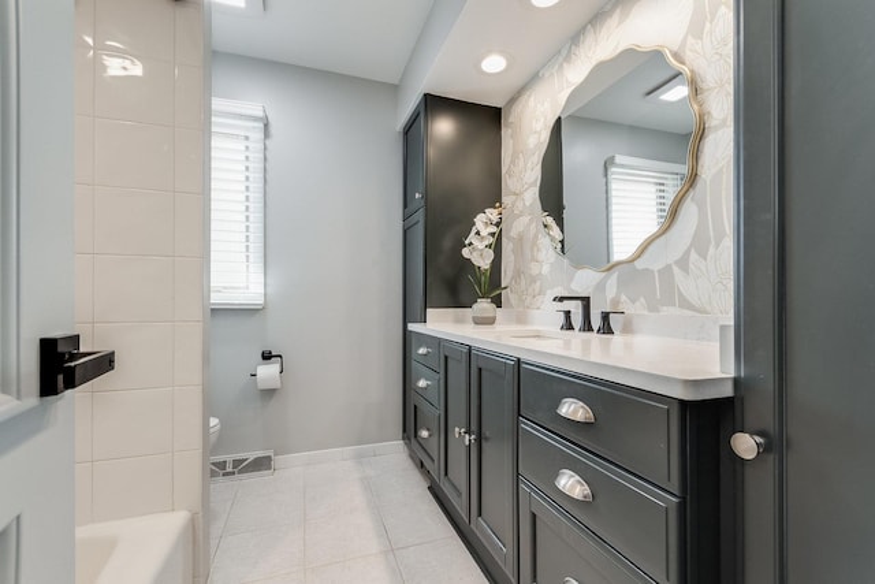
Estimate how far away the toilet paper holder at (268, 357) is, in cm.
233.2
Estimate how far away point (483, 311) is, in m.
2.072
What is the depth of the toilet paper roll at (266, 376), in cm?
223.4
